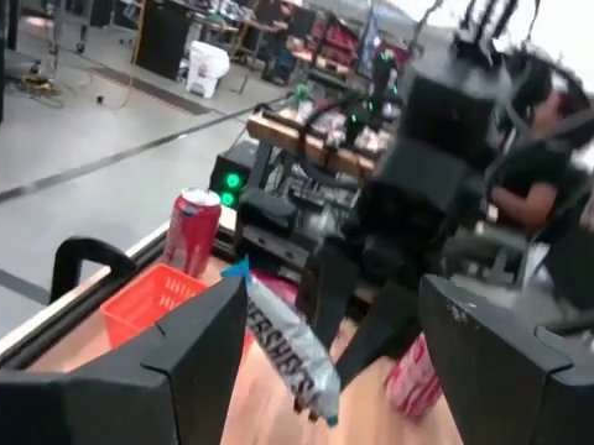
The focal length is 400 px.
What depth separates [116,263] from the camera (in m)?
0.52

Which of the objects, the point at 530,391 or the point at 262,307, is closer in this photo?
the point at 530,391

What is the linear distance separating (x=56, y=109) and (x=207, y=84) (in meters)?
2.20

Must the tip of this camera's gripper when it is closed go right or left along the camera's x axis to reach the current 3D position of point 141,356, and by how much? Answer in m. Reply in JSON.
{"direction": "left", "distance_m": 0.036}

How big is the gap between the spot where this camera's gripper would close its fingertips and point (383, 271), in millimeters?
118

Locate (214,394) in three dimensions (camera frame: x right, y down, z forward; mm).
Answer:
(-16, 34, 78)

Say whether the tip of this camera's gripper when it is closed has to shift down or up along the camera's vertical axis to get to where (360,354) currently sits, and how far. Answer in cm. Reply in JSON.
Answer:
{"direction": "down", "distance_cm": 4.5}

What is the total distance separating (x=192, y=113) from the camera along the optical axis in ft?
14.92

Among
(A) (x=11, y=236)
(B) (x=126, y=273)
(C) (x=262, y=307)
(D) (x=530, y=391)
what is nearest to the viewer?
(D) (x=530, y=391)

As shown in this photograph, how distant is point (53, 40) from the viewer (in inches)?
178.08

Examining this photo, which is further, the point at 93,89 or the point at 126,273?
the point at 93,89

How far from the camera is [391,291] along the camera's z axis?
8.23 inches

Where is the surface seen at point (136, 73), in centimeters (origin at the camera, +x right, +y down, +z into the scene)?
(-202.8, -188.9, 508.6)

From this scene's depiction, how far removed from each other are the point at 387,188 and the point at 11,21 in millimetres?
4815

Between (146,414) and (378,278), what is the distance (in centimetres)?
18.3

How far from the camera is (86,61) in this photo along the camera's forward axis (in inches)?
189.77

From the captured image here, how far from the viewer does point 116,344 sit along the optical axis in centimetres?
42.1

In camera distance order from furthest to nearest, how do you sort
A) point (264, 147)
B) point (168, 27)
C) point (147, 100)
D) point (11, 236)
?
point (168, 27), point (147, 100), point (11, 236), point (264, 147)

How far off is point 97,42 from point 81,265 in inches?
237.52

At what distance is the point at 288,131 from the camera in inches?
65.12

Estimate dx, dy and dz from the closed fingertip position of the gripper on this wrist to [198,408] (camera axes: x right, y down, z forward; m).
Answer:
(-0.028, 0.013, -0.039)

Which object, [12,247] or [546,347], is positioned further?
[12,247]

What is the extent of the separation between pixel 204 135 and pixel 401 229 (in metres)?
4.07

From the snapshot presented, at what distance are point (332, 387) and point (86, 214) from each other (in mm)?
2318

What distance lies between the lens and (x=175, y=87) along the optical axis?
16.983 ft

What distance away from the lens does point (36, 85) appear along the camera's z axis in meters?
3.56

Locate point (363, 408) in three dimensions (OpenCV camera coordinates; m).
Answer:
(0.081, 0.226, 0.482)
